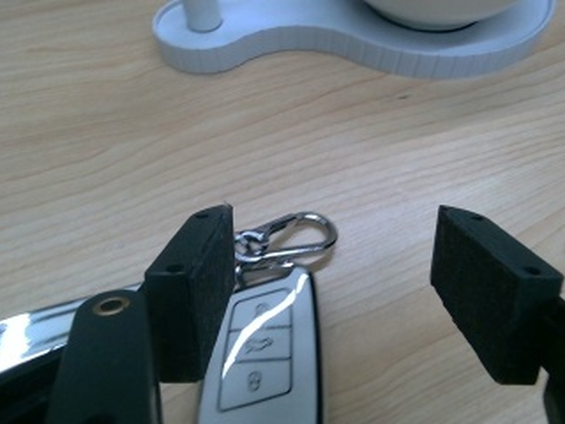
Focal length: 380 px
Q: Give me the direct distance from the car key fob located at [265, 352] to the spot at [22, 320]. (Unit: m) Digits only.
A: 0.080
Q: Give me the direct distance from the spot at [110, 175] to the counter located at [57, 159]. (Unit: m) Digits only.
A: 0.029
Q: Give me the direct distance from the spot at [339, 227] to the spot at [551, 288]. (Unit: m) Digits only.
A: 0.103
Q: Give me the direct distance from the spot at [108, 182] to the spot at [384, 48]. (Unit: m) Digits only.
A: 0.159
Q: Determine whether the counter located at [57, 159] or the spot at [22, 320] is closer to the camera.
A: spot at [22, 320]
